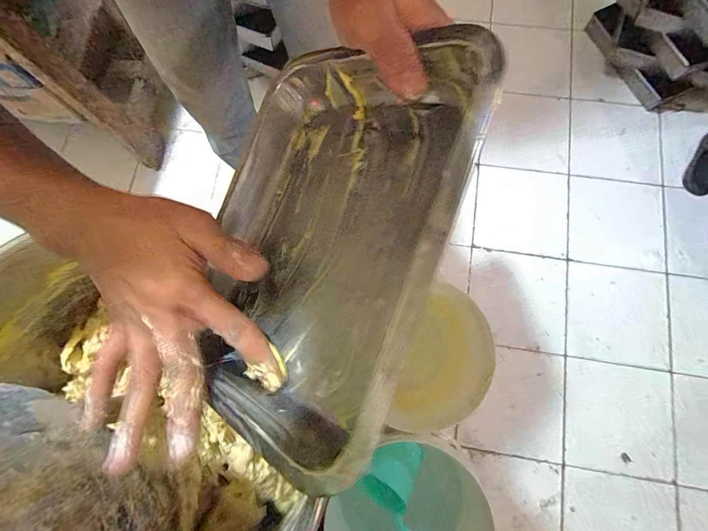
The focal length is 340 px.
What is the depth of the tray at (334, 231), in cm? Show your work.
Endpoints: (457, 23), (296, 488)
Real span ≈ 33.4 cm
Span in pixels = sqrt((457 - 296)^2 + (488 - 23)^2) = 492 px
Distance = focal length * real span / span in pixels = 340 * 33.4 / 492 = 23.1 cm
